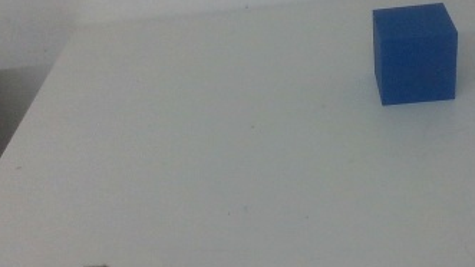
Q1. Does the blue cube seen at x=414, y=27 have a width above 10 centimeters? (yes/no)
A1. no

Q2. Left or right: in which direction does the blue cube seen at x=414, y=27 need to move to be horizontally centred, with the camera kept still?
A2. left

